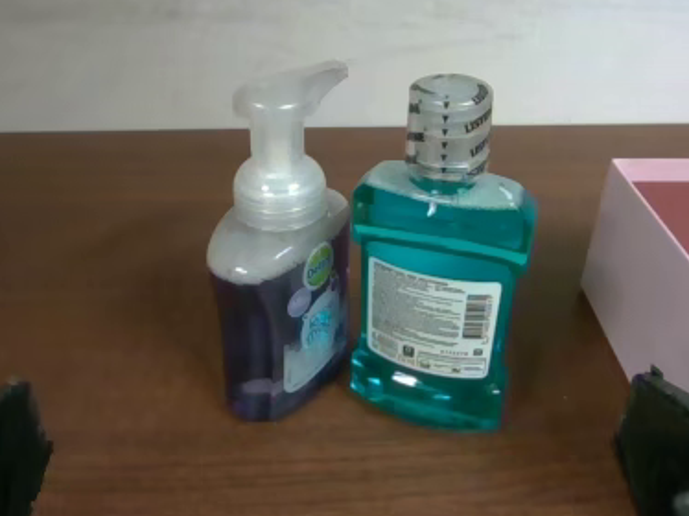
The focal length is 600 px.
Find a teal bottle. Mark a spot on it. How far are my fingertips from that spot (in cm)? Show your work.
Where the fingertips would meet: pixel (331, 410), depth: about 9.5 cm
Teal bottle: pixel (443, 216), depth: about 23.5 cm
Forward = object depth - fingertip depth = 23.5 - 9.5 = 14.0 cm
Right of the fingertips: about 4.3 cm
Down from the fingertips: about -2.7 cm
Distance = sqrt(forward^2 + right^2 + down^2) = sqrt(14.0^2 + 4.3^2 + (-2.7)^2) = 14.9 cm
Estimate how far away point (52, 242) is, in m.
0.452
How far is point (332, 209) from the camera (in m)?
0.282
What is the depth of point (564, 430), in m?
0.297
